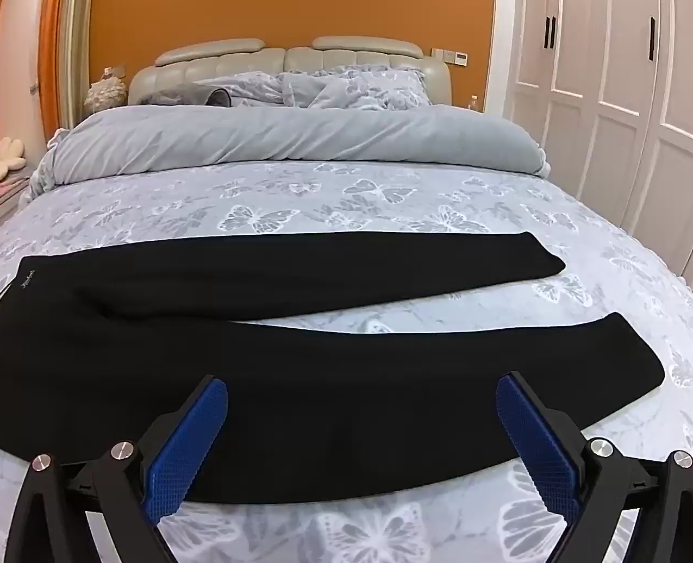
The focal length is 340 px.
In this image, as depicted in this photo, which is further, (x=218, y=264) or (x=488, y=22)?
(x=488, y=22)

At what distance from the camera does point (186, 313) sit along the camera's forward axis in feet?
1.062

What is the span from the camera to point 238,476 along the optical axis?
0.197 meters

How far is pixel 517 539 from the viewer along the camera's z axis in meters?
0.157

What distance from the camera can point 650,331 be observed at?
323mm

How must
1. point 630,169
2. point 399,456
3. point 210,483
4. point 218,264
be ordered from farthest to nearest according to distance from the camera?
point 630,169, point 218,264, point 399,456, point 210,483

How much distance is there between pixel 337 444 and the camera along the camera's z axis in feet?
0.735

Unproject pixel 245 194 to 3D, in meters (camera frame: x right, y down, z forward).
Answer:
(-0.206, -0.175, 0.650)

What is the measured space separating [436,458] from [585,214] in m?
0.757

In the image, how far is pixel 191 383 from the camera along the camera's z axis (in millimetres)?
254

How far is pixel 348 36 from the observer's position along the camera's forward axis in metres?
1.545

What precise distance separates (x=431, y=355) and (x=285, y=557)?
21.2cm

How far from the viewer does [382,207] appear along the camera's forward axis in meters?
0.608

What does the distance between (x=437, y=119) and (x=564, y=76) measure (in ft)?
4.067

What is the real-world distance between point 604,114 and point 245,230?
1671mm

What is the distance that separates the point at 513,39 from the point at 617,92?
1.036 metres

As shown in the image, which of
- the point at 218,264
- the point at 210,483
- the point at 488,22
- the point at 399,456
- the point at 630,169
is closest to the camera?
the point at 210,483

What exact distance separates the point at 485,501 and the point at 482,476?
0.068 feet

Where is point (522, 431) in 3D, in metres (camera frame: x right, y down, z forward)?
(0.054, 0.047, 0.088)

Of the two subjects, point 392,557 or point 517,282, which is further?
point 517,282

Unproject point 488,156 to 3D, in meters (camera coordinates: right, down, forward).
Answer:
(0.409, -0.366, 0.876)

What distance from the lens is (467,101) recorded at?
1.886m

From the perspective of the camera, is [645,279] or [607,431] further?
[645,279]
